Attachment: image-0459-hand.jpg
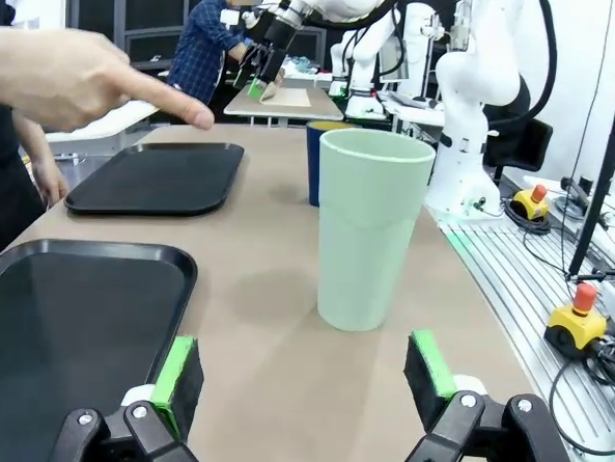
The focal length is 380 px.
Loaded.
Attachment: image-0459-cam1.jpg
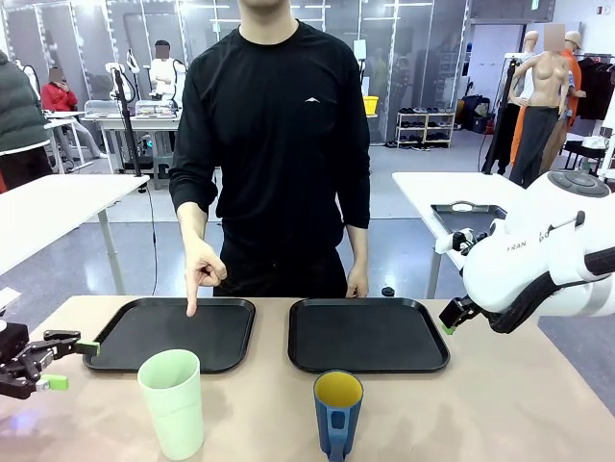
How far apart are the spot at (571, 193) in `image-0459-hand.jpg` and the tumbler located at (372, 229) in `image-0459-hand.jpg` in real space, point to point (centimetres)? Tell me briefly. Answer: About 98.8 cm.
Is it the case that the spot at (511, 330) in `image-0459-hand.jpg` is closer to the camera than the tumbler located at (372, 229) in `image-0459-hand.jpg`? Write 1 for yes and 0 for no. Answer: 0
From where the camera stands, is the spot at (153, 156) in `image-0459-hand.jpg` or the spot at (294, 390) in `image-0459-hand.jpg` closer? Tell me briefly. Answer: Closer: the spot at (294, 390) in `image-0459-hand.jpg`
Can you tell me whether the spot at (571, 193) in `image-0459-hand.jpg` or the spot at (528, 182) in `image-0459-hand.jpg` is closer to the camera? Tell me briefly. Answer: The nearer one is the spot at (571, 193) in `image-0459-hand.jpg`.
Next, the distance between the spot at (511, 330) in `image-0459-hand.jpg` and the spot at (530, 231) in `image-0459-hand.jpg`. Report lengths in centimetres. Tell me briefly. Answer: The distance is about 44.8 cm.
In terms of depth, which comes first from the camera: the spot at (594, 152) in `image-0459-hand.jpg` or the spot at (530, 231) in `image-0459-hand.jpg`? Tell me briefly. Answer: Going with the spot at (530, 231) in `image-0459-hand.jpg`.
